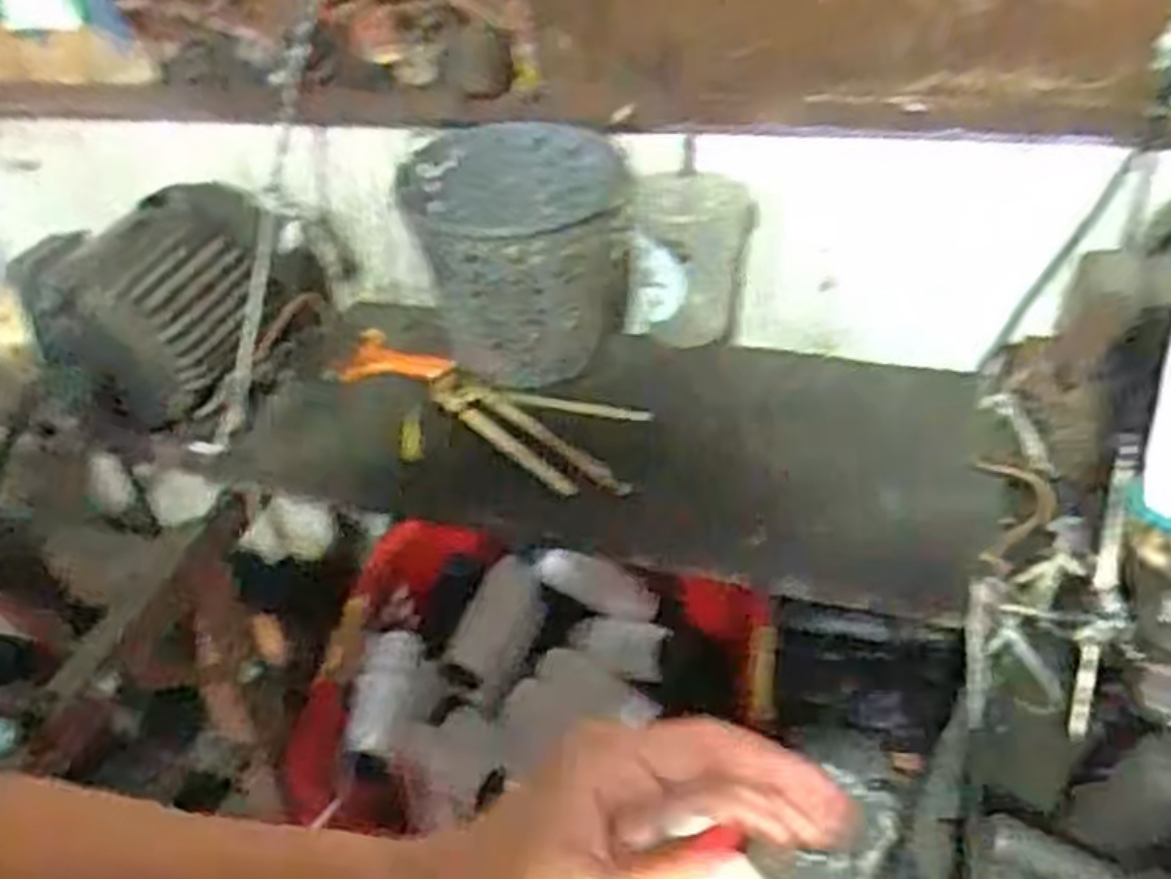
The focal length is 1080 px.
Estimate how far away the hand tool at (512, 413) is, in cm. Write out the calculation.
Edge pixels: (359, 334), (651, 421)
Real span parallel to the image plane ~ 27.6 cm
Span in pixels = sqrt((651 - 359)**2 + (421 - 334)**2) = 305 px
Distance = focal length * real span / span in pixels = 1080 * 27.6 / 305 = 97.7 cm
